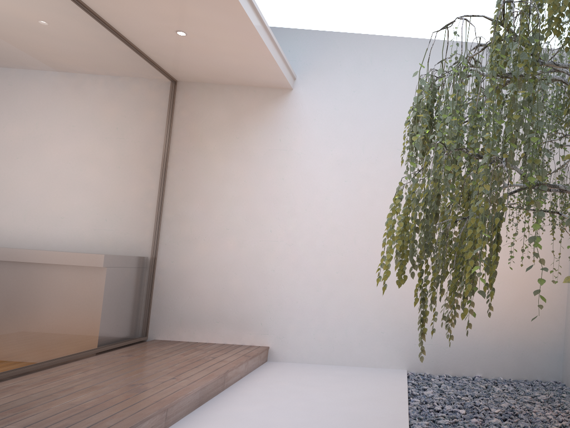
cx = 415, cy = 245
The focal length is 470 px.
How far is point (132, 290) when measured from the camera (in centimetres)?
407

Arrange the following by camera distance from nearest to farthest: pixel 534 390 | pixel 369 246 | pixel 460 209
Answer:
1. pixel 460 209
2. pixel 534 390
3. pixel 369 246

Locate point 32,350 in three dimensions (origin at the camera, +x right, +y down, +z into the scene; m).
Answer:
(-2.46, 0.67, 3.00)

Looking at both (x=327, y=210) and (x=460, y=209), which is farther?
(x=327, y=210)

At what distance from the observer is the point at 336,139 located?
178 inches

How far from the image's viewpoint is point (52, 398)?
248 cm

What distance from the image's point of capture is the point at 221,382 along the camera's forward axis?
3.27 m

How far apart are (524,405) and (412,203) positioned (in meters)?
2.45

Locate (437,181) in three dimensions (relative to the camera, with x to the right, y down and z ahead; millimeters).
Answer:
(67, -216, 1591)

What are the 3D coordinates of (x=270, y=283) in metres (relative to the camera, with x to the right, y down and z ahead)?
(-1.37, 0.36, 4.42)

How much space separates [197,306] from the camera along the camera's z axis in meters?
4.39

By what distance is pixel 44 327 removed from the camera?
122 inches

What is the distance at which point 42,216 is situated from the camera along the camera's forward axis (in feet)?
9.81

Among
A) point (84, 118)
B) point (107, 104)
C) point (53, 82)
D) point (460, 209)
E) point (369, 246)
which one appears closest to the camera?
point (460, 209)

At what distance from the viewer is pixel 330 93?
4.53 metres

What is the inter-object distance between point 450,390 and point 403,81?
9.56ft

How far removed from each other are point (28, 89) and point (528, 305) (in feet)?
13.5

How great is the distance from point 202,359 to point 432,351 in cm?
199

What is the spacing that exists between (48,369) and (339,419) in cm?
204

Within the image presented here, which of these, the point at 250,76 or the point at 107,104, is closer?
the point at 107,104

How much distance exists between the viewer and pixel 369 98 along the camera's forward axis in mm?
4538

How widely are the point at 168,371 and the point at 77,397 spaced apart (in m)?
0.71
